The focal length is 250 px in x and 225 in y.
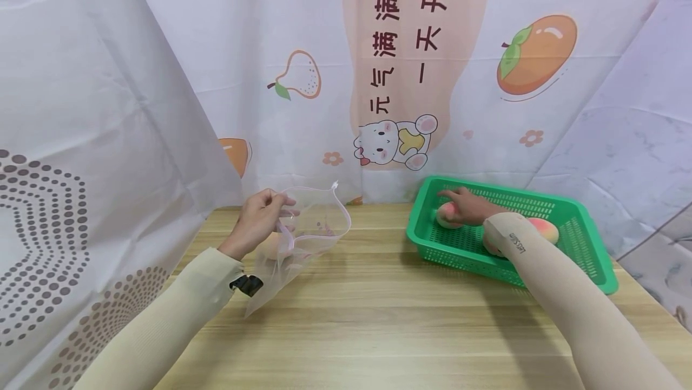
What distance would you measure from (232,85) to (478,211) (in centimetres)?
54.9

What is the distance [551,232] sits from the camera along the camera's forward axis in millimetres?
537

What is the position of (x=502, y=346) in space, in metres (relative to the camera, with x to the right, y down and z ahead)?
(0.265, 0.285, 0.422)

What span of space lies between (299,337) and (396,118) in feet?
1.724

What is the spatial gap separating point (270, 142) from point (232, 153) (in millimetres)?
95

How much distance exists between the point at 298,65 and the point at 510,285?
649mm

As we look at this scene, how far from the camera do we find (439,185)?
667mm

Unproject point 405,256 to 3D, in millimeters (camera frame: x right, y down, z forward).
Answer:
(140, 159, 584)

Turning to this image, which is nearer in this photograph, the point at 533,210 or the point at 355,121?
the point at 355,121

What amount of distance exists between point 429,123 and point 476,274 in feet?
1.244

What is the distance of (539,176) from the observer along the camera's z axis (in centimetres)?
65.1

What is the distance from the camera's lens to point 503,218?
1.404 ft

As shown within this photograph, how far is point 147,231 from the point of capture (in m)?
0.506

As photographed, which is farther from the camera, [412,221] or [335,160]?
[335,160]

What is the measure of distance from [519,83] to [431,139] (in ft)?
0.660

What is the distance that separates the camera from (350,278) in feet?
1.787

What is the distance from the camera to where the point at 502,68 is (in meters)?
0.487

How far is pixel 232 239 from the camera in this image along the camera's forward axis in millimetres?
345

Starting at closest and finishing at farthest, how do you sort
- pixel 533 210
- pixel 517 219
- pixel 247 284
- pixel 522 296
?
pixel 247 284 < pixel 517 219 < pixel 522 296 < pixel 533 210

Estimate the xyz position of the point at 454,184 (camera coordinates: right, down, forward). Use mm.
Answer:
(286, -30, 657)

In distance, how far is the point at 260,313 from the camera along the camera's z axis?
0.490 metres

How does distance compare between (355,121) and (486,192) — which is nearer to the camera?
(355,121)

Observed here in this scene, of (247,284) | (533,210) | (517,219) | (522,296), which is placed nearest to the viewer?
(247,284)
